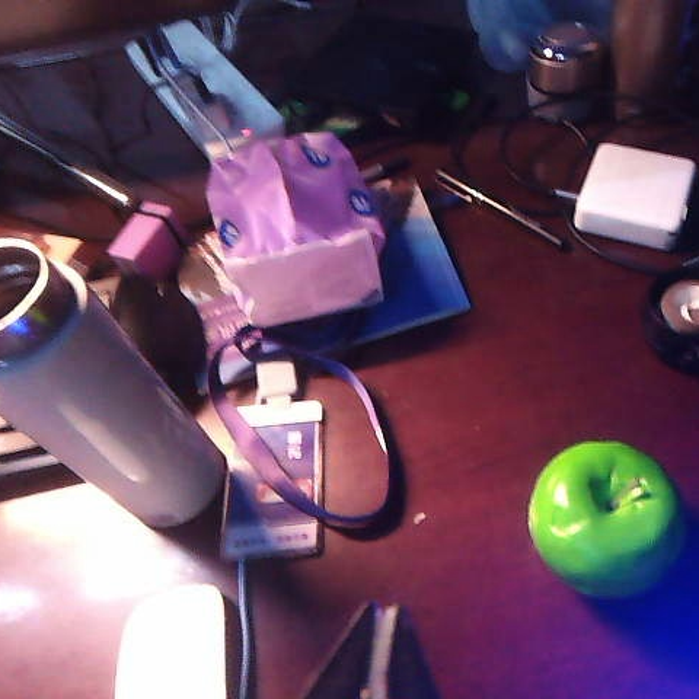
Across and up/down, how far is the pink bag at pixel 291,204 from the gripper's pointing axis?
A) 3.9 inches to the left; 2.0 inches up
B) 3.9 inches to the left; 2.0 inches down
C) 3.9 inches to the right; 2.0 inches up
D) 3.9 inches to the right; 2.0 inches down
B
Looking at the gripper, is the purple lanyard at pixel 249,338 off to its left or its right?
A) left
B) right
A
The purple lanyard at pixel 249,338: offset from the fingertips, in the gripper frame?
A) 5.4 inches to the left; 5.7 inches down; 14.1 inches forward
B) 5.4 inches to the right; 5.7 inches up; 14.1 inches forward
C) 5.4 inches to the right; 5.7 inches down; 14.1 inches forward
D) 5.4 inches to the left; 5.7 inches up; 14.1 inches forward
A
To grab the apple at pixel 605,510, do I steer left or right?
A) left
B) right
B
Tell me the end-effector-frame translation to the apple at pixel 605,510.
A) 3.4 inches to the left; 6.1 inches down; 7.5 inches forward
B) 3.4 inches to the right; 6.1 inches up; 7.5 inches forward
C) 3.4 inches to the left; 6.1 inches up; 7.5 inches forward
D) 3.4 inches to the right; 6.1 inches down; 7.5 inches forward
D
